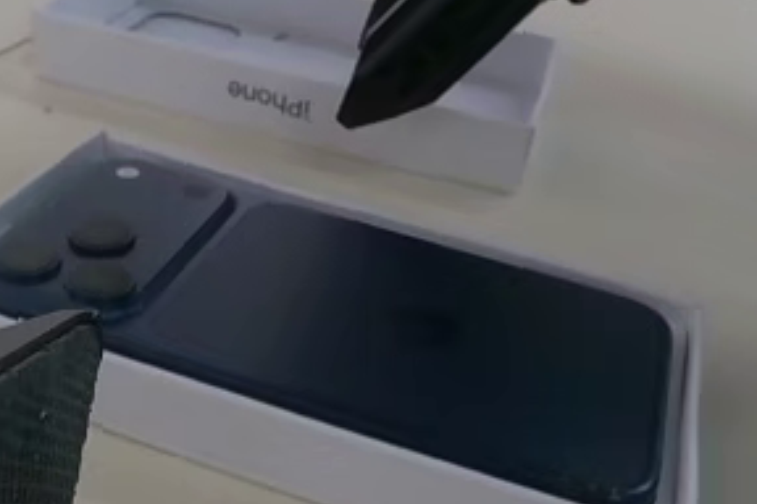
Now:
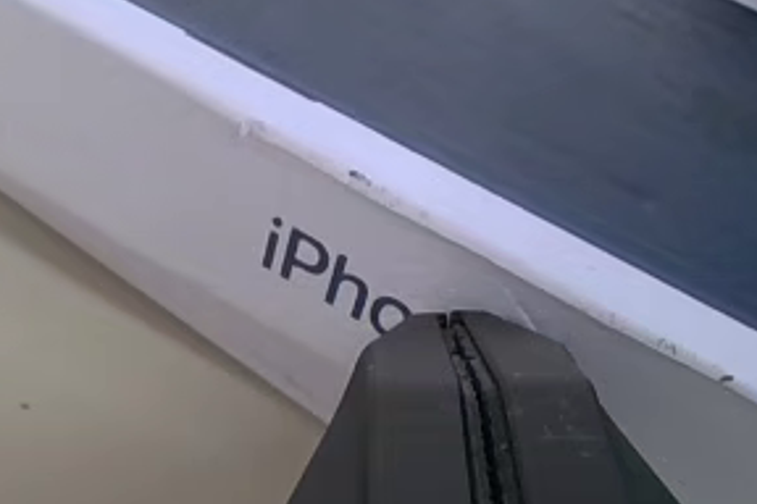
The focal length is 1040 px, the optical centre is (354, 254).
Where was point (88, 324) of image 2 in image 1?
hidden
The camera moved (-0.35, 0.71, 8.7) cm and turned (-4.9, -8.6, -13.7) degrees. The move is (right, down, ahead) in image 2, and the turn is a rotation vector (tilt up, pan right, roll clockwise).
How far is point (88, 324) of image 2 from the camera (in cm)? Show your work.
Same point in image 1: hidden, so can't triangulate
Depth ~ 15.3 cm
